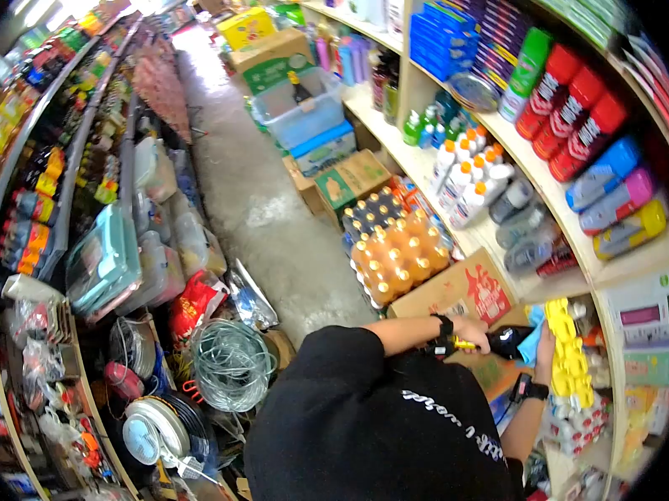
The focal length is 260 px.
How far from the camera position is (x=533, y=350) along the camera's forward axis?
41.9cm

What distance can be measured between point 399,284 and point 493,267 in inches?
10.90

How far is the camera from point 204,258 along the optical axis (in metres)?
1.181

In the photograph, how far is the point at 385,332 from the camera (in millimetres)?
456

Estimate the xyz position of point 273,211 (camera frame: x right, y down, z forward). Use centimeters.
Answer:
(-38.5, -24.5, 157.5)

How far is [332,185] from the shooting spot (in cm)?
104.6

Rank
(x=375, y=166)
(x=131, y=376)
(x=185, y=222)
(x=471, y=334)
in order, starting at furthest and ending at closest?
1. (x=185, y=222)
2. (x=375, y=166)
3. (x=131, y=376)
4. (x=471, y=334)

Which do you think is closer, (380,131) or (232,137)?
(380,131)

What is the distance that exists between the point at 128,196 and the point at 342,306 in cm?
123.5

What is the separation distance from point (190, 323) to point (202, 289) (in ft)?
0.679

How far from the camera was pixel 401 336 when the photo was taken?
1.469 ft

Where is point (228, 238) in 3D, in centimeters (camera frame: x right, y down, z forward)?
(-69.1, -8.1, 157.5)

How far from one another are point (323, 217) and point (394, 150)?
0.696 meters

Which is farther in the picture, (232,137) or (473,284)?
(232,137)

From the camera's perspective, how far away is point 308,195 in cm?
136.5

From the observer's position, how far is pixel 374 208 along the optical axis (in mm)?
986

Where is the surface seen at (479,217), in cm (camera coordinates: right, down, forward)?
(49.0, -11.1, 76.2)

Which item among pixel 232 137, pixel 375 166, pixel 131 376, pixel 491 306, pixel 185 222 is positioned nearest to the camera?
pixel 491 306

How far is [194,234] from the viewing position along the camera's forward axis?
48.30 inches

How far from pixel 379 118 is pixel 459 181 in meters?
0.472

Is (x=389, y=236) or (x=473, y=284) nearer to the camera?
(x=473, y=284)

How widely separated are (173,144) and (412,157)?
236.2 cm

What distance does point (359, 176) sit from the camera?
1056mm
